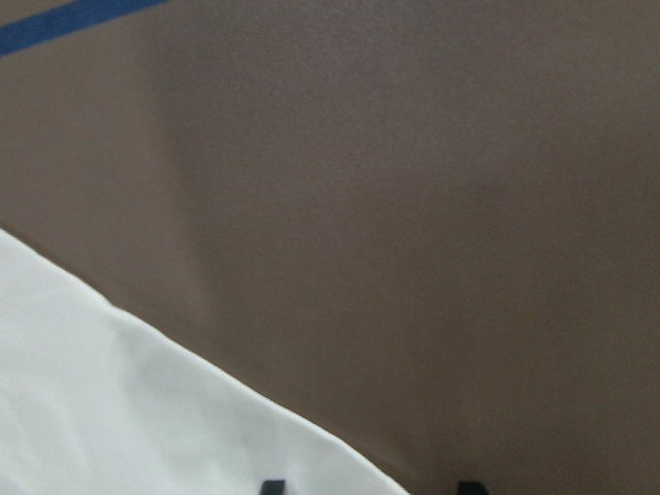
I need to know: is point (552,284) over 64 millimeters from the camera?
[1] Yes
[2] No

1

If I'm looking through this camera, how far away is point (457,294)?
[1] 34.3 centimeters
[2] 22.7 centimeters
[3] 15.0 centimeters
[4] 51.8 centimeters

3

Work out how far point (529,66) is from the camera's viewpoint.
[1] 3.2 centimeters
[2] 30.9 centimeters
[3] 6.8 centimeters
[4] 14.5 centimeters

4

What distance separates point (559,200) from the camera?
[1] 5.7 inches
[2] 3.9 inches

1

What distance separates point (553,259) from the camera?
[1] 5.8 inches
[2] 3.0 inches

1

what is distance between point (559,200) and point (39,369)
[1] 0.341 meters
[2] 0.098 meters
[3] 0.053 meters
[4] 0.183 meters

4

